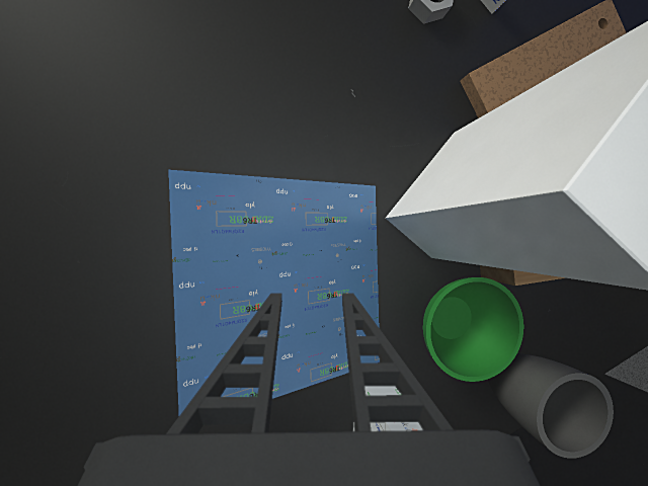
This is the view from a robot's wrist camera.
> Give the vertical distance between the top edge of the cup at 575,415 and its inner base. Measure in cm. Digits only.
6.7
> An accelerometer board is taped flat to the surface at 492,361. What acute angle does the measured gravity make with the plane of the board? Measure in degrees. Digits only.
16
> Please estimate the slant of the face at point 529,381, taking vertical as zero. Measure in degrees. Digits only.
3
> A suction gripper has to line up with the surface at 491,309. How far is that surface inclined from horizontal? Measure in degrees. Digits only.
60
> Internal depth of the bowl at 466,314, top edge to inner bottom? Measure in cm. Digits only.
3.7
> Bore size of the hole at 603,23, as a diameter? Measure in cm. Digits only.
1.0
